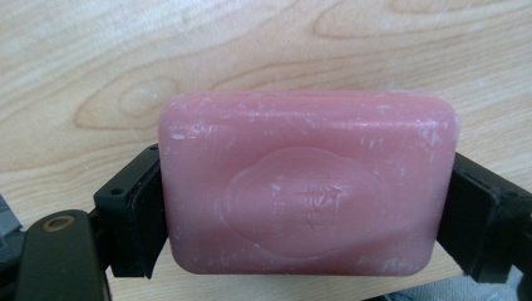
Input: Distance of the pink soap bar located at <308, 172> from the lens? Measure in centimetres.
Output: 6.6 centimetres.
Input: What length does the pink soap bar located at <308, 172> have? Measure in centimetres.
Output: 7.2 centimetres.
